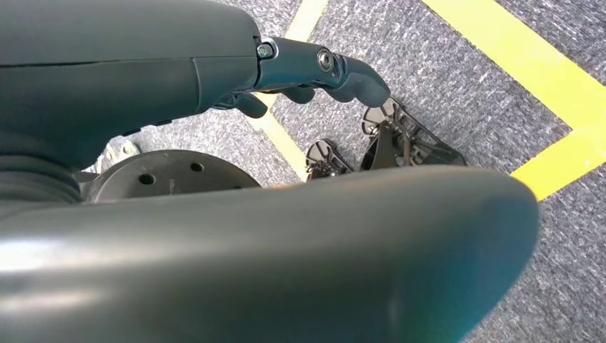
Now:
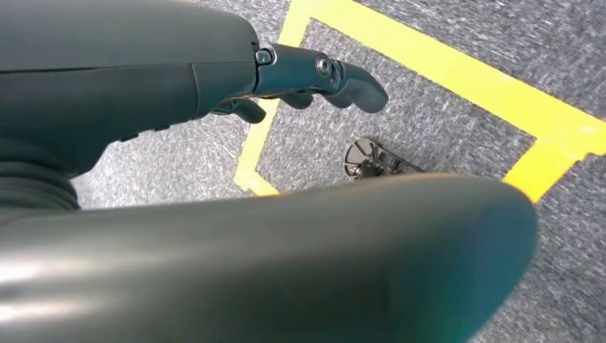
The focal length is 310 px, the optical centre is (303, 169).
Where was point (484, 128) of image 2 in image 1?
[518, 108]
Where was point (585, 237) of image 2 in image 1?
[590, 238]
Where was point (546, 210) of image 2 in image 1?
[558, 204]
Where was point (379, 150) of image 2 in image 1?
[401, 113]
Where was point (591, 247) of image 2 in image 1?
[592, 248]
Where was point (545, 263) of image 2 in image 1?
[541, 254]
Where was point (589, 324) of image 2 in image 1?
[565, 316]
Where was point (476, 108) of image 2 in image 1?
[515, 86]
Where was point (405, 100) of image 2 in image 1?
[441, 63]
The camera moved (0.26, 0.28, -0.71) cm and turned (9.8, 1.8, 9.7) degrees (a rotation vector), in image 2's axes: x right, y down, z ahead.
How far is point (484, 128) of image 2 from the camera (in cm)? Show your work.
In image 1: (518, 108)
Lens distortion: small
With the camera's turn undone = (518, 108) rotated by (-9.8, -1.8, -9.7) degrees = (490, 130)
Shift in x = 490 - 484 = 6 px, too small to triangulate
Depth ≈ 31.5 cm
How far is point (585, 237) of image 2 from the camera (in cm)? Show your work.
In image 1: (590, 238)
Lens distortion: small
With the camera's turn undone = (590, 238) rotated by (-9.8, -1.8, -9.7) degrees = (595, 243)
Shift in x = 595 - 585 = 10 px
Pixels from centre = 595 - 303 = 292 px
Depth = (focal length * move right - pixels from centre * move ahead) / shift = (310 * 0.26 - 292 * (-0.71)) / 10 = (80.6 - (-207.32)) / 10 = 287.92 / 10 = 28.8 cm
